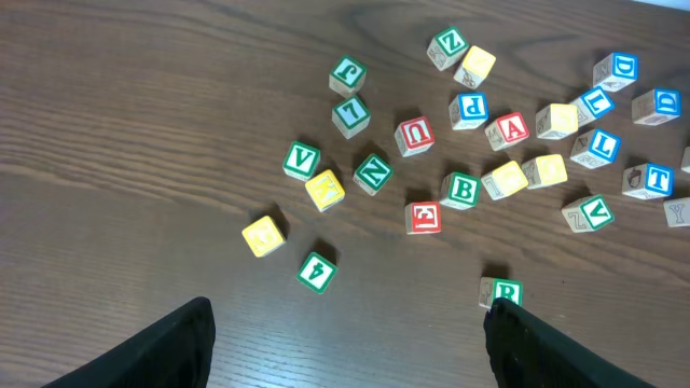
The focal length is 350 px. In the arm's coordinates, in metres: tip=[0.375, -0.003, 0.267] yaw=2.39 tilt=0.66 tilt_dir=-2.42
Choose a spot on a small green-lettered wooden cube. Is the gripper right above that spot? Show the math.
Small green-lettered wooden cube: pixel (317, 273)
Spot straight below the gripper: (325, 280)
Error right in the image ≈ -0.008 m
Error up in the image ≈ 0.007 m
Image right, in the arm's axes = (cos(yaw), sin(yaw)) = (cos(2.39), sin(2.39)) = (-0.731, 0.683)
Image up, in the arm's axes = (-sin(yaw), cos(yaw)) = (-0.683, -0.731)
Move = error right × image right + error up × image up = -0.008 × (-0.731, 0.683) + 0.007 × (-0.683, -0.731) = (0.001, -0.011) m
New position = tip + move = (0.375, -0.003) + (0.001, -0.011) = (0.376, -0.014) m
Distance to move = √(0.001² + (-0.011)²) = 0.011 m
Lined up (within 0.02 m)? 0.011 < 0.02, so yes
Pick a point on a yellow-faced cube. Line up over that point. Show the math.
Yellow-faced cube: pixel (325, 189)
Spot straight below the gripper: (325, 280)
Error right in the image ≈ -0.003 m
Error up in the image ≈ 0.089 m
Image right, in the arm's axes = (cos(yaw), sin(yaw)) = (cos(2.39), sin(2.39)) = (-0.731, 0.683)
Image up, in the arm's axes = (-sin(yaw), cos(yaw)) = (-0.683, -0.731)
Move = error right × image right + error up × image up = -0.003 × (-0.731, 0.683) + 0.089 × (-0.683, -0.731) = (-0.059, -0.067) m
New position = tip + move = (0.375, -0.003) + (-0.059, -0.067) = (0.316, -0.070) m
Distance to move = √((-0.059)² + (-0.067)²) = 0.089 m
Lined up to begin with (within 0.02 m)? 0.089 ≥ 0.02, so no
